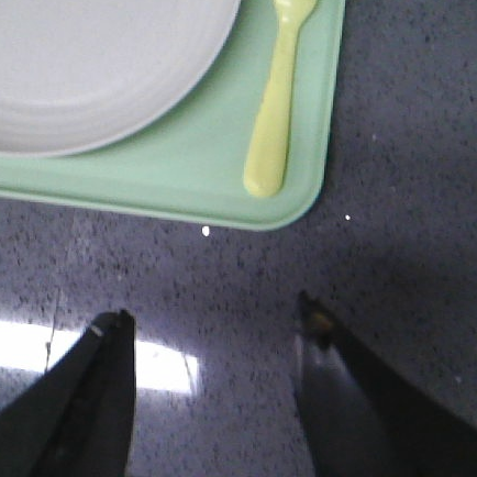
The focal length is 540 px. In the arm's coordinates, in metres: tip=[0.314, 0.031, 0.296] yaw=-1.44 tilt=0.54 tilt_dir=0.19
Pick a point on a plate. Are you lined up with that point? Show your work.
Plate: at (85, 43)
Spot straight below the gripper: (228, 320)
Offset right in the image ≈ -0.078 m
Offset up in the image ≈ 0.160 m
Image right, in the arm's axes = (cos(yaw), sin(yaw)) = (cos(-1.44), sin(-1.44)) = (0.130, -0.991)
Image up, in the arm's axes = (-sin(yaw), cos(yaw)) = (0.991, 0.130)
Move = offset right × image right + offset up × image up = -0.078 × (0.130, -0.991) + 0.160 × (0.991, 0.130) = (0.148, 0.098) m
New position = tip + move = (0.314, 0.031) + (0.148, 0.098) = (0.462, 0.129) m
Length of the move = √(0.148² + 0.098²) = 0.178 m
Lined up (within 0.02 m)? 0.178 ≥ 0.02, so no
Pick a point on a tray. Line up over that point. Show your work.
Tray: at (177, 169)
Spot straight below the gripper: (228, 320)
Offset right in the image ≈ -0.026 m
Offset up in the image ≈ 0.083 m
Image right, in the arm's axes = (cos(yaw), sin(yaw)) = (cos(-1.44), sin(-1.44)) = (0.130, -0.991)
Image up, in the arm's axes = (-sin(yaw), cos(yaw)) = (0.991, 0.130)
Move = offset right × image right + offset up × image up = -0.026 × (0.130, -0.991) + 0.083 × (0.991, 0.130) = (0.079, 0.037) m
New position = tip + move = (0.314, 0.031) + (0.079, 0.037) = (0.393, 0.068) m
Length of the move = √(0.079² + 0.037²) = 0.087 m
Lined up to begin with (within 0.02 m)? 0.087 ≥ 0.02, so no
